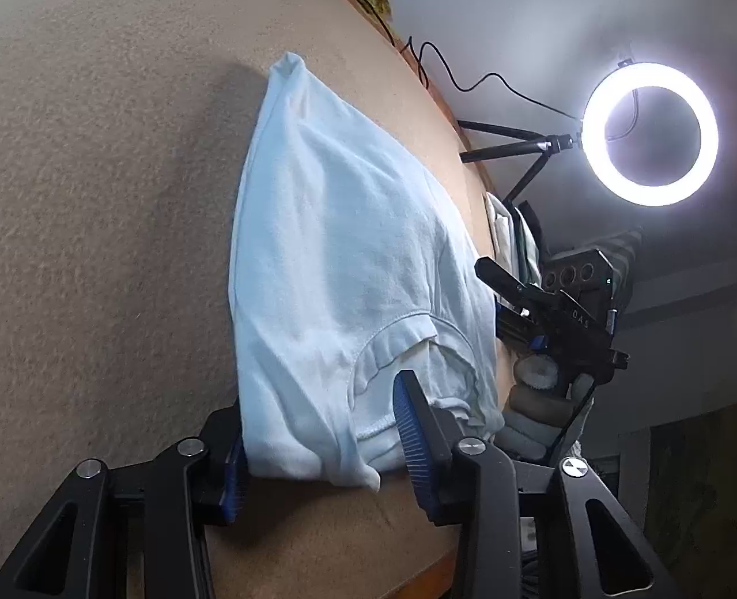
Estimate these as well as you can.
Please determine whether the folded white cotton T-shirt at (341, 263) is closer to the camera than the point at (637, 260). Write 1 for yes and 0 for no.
1
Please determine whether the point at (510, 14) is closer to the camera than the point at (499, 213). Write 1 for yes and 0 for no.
1
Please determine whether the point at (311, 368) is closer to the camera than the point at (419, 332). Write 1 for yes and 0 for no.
1
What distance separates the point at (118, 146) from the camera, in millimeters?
83 mm
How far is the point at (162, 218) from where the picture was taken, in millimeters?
95 mm
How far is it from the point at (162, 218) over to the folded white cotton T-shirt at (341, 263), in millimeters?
66 mm
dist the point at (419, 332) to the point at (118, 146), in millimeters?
137 mm
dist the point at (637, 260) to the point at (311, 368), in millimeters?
1096 mm
